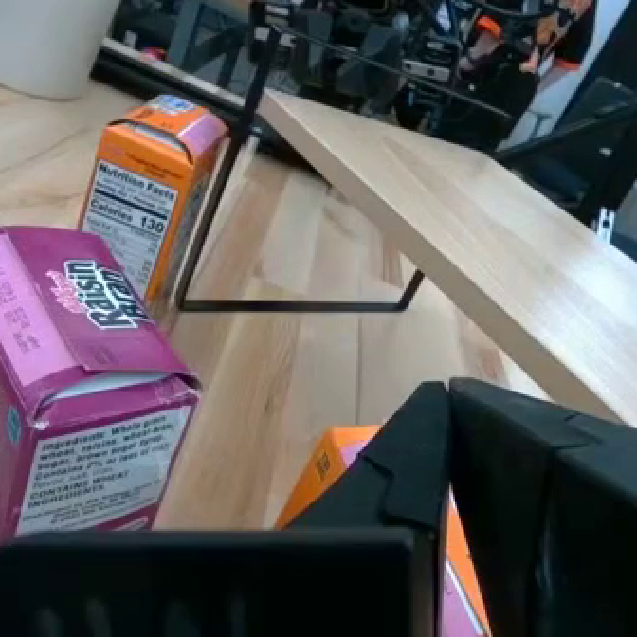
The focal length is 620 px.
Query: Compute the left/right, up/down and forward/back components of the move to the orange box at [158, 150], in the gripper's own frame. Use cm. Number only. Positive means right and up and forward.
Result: -11.3, 2.6, 18.2
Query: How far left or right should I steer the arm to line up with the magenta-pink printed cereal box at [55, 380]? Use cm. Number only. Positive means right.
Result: -8.3
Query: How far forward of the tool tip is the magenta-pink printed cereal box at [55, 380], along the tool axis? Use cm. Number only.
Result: 2.3
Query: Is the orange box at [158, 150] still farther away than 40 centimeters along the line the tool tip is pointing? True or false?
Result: false
